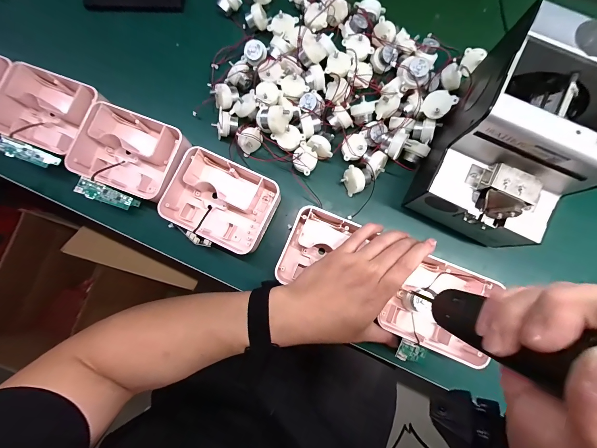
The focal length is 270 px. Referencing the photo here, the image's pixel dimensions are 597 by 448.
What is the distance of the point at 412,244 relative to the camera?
0.976 ft

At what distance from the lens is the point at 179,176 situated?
34.2 cm

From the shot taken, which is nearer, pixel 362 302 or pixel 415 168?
pixel 362 302

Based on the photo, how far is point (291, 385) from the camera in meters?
0.40

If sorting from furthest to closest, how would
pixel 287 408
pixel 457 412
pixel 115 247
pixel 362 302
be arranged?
pixel 115 247
pixel 287 408
pixel 362 302
pixel 457 412

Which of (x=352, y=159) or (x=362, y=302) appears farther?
(x=352, y=159)

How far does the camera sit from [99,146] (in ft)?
1.24

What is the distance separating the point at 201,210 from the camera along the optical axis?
36.6 centimetres

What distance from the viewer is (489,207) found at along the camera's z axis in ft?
0.93

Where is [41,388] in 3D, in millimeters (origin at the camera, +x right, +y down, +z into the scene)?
(-216, 138, 229)

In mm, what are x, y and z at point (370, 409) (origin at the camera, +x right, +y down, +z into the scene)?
(104, 268, 394)

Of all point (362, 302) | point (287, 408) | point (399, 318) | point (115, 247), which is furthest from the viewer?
point (115, 247)

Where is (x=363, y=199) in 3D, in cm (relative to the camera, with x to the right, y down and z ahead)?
(8.8, -3.3, 37.0)

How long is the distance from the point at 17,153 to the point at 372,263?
461 mm

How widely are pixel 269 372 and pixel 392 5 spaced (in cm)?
79.7

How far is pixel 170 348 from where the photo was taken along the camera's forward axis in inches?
10.58

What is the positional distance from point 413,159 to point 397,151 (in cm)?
3.4

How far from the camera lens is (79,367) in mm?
248

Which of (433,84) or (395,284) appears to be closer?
(395,284)

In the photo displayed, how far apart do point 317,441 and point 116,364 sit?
285mm

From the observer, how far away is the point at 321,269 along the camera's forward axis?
0.971ft

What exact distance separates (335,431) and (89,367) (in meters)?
0.32

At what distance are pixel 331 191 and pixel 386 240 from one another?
109mm
